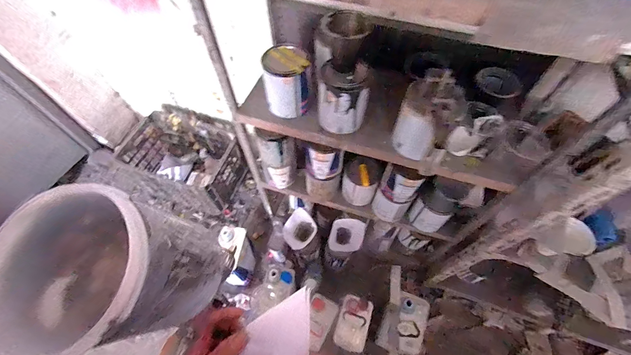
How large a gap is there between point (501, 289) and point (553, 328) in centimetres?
19.8

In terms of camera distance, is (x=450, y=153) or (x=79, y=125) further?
(x=79, y=125)

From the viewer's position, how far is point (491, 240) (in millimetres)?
735

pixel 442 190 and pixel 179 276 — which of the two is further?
pixel 442 190

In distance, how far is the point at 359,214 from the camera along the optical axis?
3.233 ft

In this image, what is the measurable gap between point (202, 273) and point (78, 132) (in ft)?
5.72

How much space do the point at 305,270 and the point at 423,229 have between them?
20.17 inches

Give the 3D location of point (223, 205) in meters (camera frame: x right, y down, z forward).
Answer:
(-0.458, 0.138, 1.423)

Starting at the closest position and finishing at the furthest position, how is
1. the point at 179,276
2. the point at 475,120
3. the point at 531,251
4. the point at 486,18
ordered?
the point at 179,276 < the point at 486,18 < the point at 475,120 < the point at 531,251

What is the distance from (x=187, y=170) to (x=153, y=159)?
0.667 ft

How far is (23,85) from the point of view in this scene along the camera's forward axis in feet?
3.96

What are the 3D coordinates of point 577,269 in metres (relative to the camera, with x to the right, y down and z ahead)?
(0.661, 0.233, 0.723)

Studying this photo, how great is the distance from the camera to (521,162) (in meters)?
0.59

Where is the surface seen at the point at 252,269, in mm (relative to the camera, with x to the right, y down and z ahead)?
(-290, 427, 1327)

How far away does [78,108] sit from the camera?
143.3 centimetres

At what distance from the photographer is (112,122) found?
63.40 inches

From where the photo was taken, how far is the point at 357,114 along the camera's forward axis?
63.1 centimetres

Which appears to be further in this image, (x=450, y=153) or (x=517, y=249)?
(x=517, y=249)

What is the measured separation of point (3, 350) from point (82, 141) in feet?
3.16

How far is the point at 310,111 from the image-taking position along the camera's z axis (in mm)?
709

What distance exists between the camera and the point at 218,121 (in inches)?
57.42

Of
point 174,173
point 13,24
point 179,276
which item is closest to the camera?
point 179,276

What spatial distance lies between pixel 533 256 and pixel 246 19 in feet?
3.65
